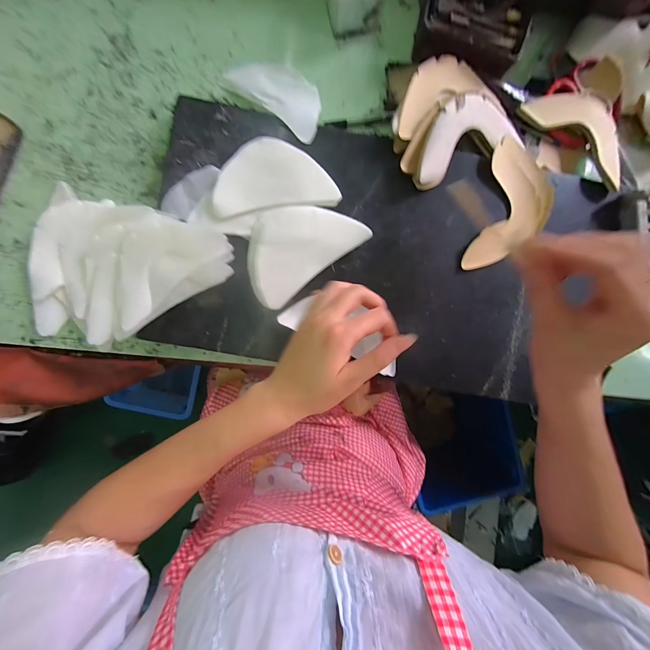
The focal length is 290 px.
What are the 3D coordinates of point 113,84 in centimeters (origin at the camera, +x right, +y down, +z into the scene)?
(-27.1, -30.8, 36.8)

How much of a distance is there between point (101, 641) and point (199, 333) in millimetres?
257

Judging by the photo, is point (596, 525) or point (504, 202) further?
point (504, 202)

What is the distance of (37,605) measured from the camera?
0.175 m

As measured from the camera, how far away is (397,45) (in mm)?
380

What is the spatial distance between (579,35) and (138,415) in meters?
1.425

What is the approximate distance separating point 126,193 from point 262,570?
435 millimetres

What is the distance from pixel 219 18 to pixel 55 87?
227 millimetres

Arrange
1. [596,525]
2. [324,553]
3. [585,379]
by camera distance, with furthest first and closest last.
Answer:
[596,525] → [585,379] → [324,553]

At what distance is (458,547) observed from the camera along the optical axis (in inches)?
9.18

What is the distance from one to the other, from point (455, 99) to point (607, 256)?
27.4cm

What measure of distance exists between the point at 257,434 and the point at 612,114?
23.00 inches

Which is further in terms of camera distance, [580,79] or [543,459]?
[580,79]

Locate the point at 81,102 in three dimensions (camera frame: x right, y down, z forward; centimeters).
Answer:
(-31.1, -28.4, 36.7)

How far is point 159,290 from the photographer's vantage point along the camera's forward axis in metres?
0.340

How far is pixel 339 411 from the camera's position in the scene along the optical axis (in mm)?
419

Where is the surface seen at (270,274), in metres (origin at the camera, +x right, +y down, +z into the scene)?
(-0.065, -0.060, 0.344)

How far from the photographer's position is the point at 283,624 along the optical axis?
0.523 feet

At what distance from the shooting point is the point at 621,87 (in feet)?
1.231

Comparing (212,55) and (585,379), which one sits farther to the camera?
(212,55)

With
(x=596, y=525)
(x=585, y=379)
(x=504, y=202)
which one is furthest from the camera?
(x=504, y=202)

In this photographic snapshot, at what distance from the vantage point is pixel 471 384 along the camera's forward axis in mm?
374

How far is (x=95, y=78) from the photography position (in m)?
0.367
